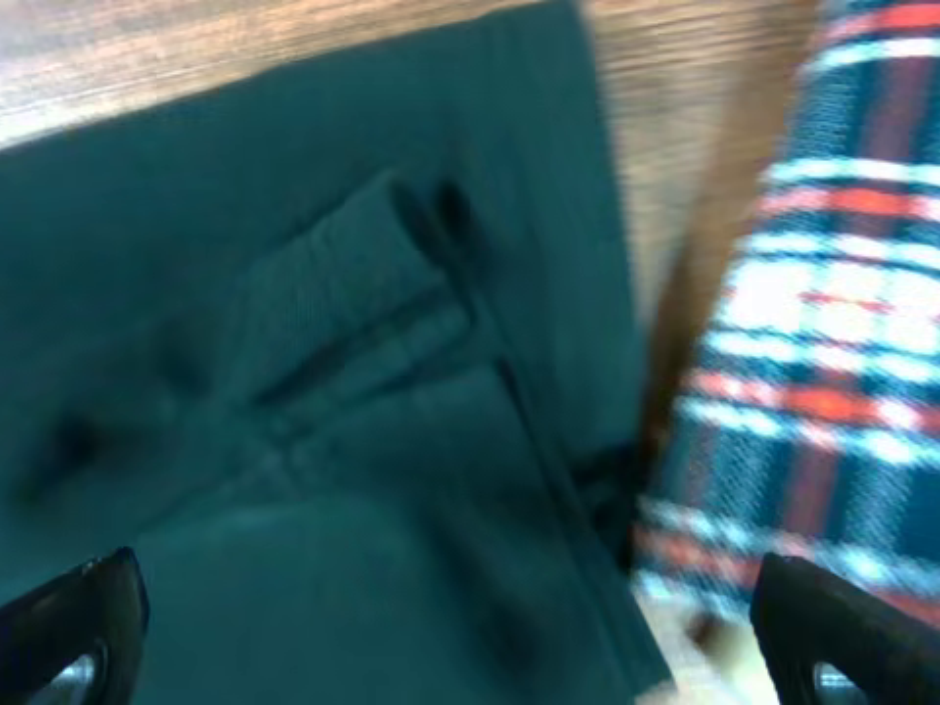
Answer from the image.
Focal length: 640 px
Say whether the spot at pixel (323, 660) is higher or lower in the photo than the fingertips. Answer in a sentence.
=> In the photo, the spot at pixel (323, 660) appears lower than the fingertips.
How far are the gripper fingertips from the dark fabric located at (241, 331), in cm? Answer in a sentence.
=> The dark fabric located at (241, 331) lies roughly 8.7 cm from the fingertips.
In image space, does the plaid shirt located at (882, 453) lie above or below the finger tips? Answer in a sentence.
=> The plaid shirt located at (882, 453) appears above the finger tips in the image.
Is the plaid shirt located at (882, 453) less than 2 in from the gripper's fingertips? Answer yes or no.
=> no
